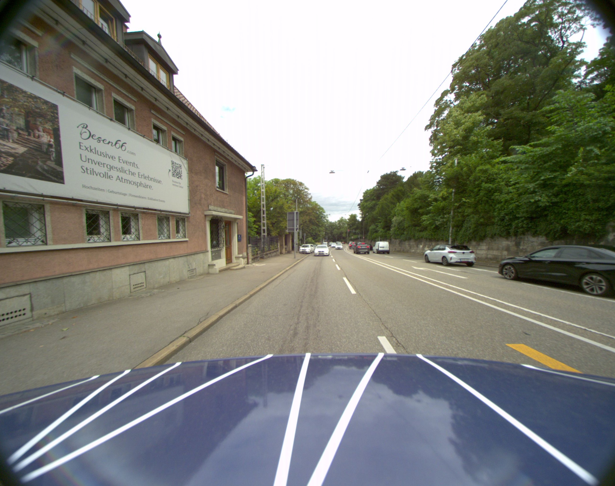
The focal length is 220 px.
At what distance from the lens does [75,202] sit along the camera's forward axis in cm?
462

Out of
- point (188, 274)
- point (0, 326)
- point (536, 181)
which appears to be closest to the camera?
point (0, 326)

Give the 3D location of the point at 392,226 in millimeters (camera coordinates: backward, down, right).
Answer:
(-36782, -3301, 14212)

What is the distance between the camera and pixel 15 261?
3741 millimetres

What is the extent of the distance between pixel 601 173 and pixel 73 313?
1791cm

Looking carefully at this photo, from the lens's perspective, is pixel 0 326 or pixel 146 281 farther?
pixel 146 281

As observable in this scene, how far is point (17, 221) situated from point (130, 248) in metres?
2.10

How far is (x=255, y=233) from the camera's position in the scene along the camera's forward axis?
2284 cm

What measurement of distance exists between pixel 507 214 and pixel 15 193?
19.8 m

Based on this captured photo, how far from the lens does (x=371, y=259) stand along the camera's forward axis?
19443mm

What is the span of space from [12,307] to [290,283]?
7.06 meters

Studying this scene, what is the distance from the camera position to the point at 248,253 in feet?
48.2

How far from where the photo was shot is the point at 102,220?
5270 mm

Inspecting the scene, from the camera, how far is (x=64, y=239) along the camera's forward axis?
4.46 metres

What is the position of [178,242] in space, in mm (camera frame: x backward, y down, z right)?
(-8076, -115, -4871)

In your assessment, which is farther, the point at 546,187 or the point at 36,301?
the point at 546,187

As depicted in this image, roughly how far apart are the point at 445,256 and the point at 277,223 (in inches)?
737

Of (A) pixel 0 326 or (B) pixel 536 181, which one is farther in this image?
(B) pixel 536 181

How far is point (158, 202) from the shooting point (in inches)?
271

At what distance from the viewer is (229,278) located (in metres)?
9.53

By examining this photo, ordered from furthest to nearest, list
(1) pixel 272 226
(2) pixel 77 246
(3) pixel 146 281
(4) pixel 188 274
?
(1) pixel 272 226 > (4) pixel 188 274 > (3) pixel 146 281 > (2) pixel 77 246

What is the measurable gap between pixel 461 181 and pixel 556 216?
782cm

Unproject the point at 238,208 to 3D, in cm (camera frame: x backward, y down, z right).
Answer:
(-1334, -226, -436)
